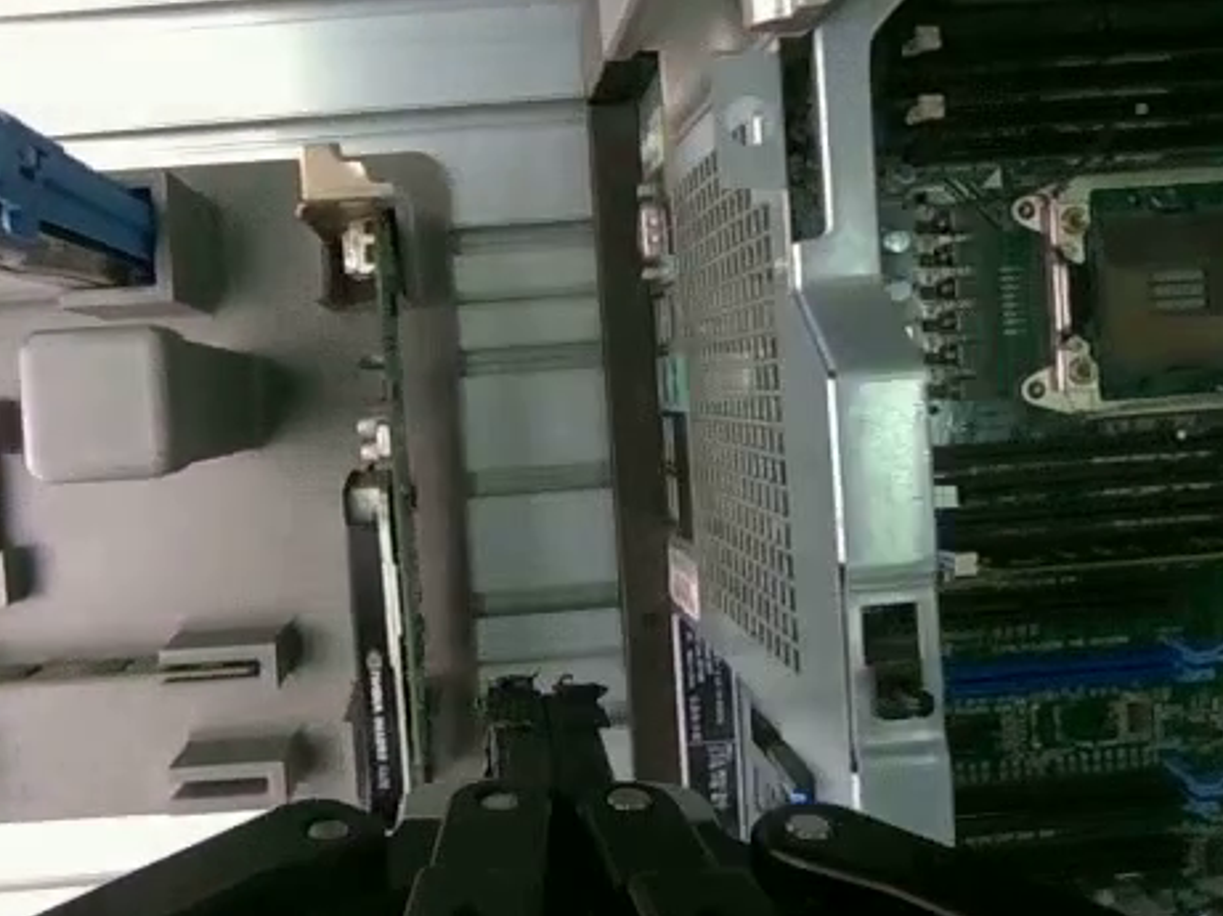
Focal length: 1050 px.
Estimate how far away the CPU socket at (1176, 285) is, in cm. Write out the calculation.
Real size ≈ 7.5 cm
Edge pixels: (1171, 168), (1182, 407)
Size in the image = sqrt((1182 - 1171)^2 + (407 - 168)^2) = 239 px
Depth = focal length * real size / size in the image = 1050 * 7.5 / 239 = 32.9 cm
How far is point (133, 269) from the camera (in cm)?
29.3
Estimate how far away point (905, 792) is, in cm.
17.7
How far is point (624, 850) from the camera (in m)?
0.099
